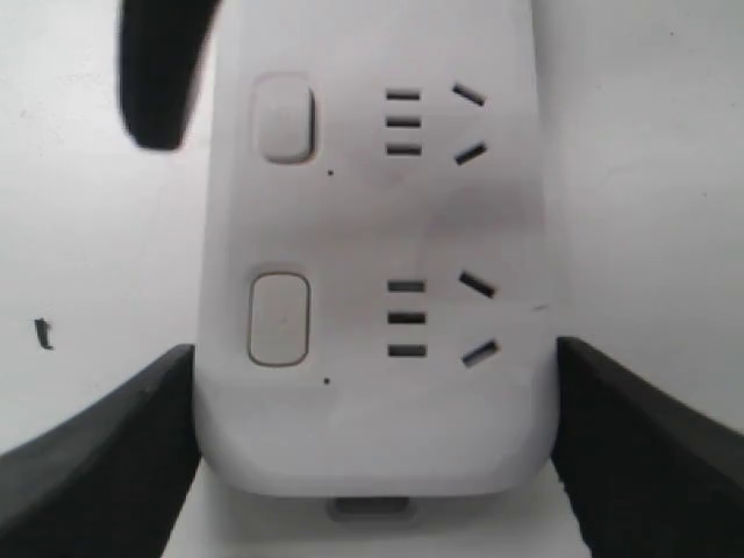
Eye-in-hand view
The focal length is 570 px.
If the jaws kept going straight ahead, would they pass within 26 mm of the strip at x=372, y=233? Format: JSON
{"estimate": false}
